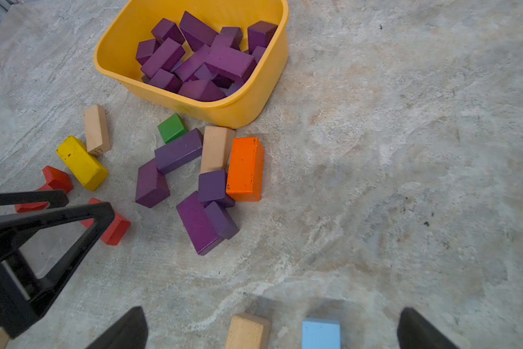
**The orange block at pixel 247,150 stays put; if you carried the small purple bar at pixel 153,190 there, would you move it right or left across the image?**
right

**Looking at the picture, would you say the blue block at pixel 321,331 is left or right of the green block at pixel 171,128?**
right

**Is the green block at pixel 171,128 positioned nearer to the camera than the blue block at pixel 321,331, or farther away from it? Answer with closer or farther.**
farther

